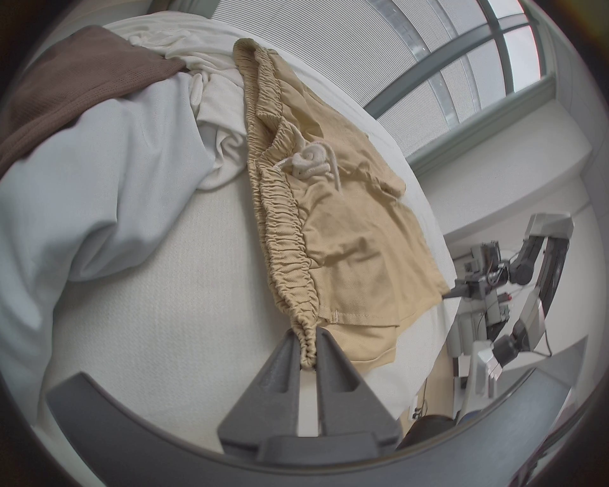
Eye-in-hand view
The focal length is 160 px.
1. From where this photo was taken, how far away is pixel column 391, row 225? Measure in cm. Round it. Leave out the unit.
27
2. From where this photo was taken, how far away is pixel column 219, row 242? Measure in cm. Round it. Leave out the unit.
10
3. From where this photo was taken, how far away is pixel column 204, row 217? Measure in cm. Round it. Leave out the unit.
10
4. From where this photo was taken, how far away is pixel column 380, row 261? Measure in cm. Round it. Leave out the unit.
14
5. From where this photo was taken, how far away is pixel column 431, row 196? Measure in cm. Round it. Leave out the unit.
159
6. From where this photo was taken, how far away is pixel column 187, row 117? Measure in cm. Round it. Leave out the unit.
9
